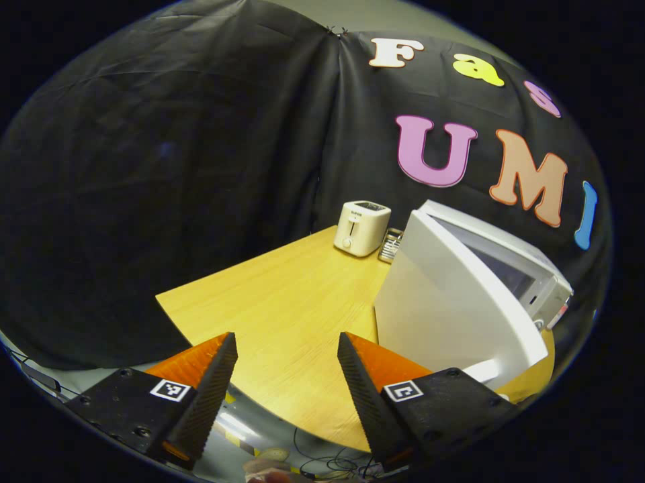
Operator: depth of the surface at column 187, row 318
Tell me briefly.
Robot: The distance between the lens and the surface at column 187, row 318 is 29.8 cm.
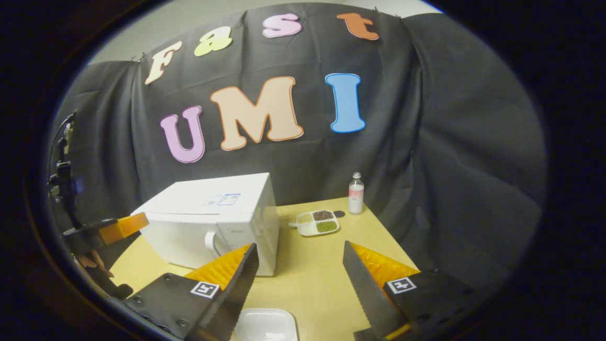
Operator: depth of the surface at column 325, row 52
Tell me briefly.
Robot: The distance between the lens and the surface at column 325, row 52 is 55.2 cm.
